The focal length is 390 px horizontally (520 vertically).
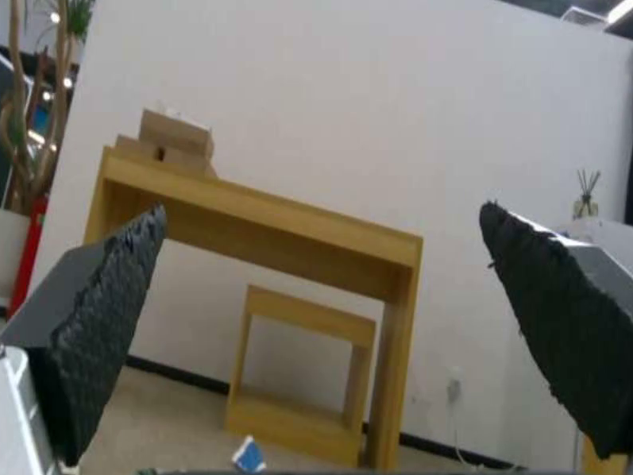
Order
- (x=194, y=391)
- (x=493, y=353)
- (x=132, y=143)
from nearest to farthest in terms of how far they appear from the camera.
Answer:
(x=132, y=143) → (x=194, y=391) → (x=493, y=353)

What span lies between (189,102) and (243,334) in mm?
1148

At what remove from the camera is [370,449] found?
5.714 feet

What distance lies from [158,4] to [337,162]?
4.251ft

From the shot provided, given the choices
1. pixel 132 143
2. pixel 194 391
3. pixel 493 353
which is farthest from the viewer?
pixel 493 353

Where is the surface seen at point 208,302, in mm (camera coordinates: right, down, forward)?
(-609, 272, 2153)

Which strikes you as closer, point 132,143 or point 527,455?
point 132,143

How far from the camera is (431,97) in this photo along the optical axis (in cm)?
236.3

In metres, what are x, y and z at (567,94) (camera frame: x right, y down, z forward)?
(1.563, -0.670, 2.450)

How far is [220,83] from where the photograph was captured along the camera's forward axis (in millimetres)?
2240

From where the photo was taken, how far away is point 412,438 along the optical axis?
220.2 cm

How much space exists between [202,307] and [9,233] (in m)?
1.27

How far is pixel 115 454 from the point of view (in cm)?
121.4

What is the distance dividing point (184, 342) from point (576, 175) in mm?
2429

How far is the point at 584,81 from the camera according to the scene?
2.47 metres

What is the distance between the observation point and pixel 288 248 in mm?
1906

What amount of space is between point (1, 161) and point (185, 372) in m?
2.28

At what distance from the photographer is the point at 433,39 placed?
2390 millimetres

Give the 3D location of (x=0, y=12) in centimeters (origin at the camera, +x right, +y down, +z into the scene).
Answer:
(-446.1, -238.3, 506.8)

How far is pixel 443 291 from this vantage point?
2289 millimetres

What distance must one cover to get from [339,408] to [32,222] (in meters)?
2.00

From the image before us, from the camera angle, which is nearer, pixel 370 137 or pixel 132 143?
pixel 132 143
